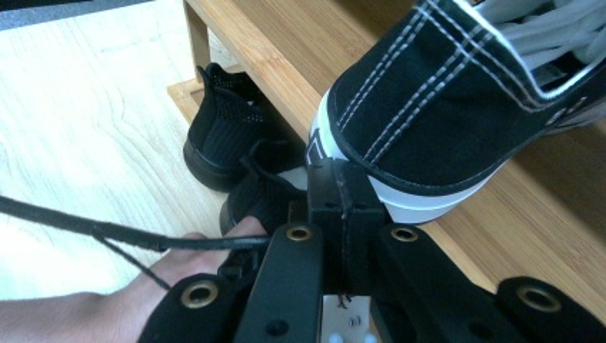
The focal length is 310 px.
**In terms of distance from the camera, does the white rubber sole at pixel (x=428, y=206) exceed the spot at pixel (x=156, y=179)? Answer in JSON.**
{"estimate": false}

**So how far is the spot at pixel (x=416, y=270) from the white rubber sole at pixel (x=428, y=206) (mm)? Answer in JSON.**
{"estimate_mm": 68}

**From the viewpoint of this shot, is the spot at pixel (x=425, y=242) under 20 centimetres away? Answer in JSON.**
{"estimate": true}

